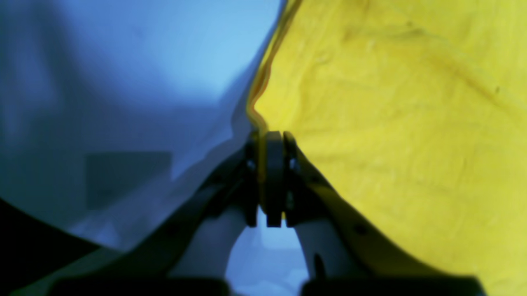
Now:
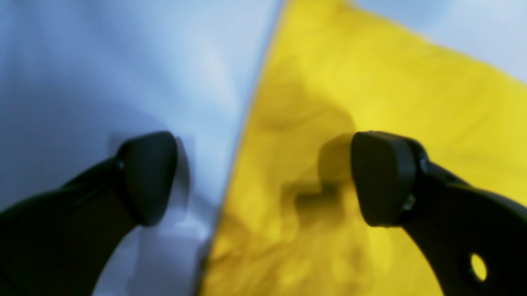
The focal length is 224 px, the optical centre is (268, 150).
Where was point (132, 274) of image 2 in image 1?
out of view
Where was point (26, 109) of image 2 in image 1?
out of view
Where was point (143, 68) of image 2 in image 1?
out of view
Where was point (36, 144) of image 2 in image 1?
out of view
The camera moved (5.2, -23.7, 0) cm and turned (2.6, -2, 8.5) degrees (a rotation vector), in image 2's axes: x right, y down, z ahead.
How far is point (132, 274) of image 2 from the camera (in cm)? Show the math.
Match in image 1: out of view, so can't triangulate
Depth ≈ 13.3 cm
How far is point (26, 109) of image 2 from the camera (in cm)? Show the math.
Match in image 1: out of view, so can't triangulate
Depth ≈ 12.9 cm
